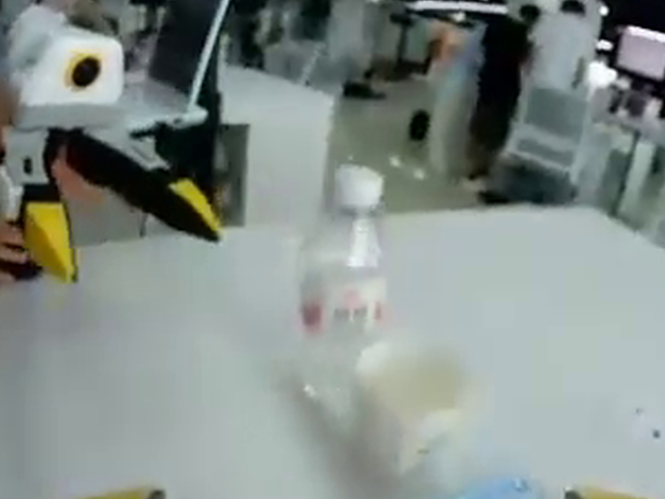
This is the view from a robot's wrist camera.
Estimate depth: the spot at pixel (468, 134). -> 3.74m.
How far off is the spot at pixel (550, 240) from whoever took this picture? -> 0.74m.
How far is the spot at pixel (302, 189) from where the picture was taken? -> 2.15m.
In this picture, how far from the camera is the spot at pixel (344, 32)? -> 4.73m.
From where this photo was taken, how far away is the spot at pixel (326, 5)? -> 4.63m.
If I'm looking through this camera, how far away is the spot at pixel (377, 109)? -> 4.59m.
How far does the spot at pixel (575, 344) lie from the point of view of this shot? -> 0.46m.
